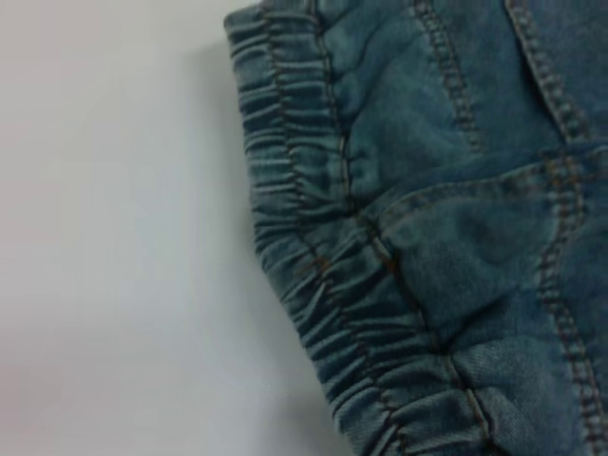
Taking depth into account, point (x=104, y=23) and point (x=381, y=116) are 0.150 meters apart.
A straight line from point (x=420, y=246) to point (x=201, y=420) would be 0.111 meters long.
A string stretched from point (x=458, y=199) to point (x=388, y=198) would measure 0.029 meters.
The range from the camera to point (x=381, y=116) is 0.267 meters.
The estimated depth of point (x=458, y=199) from the camera is 0.237 meters.
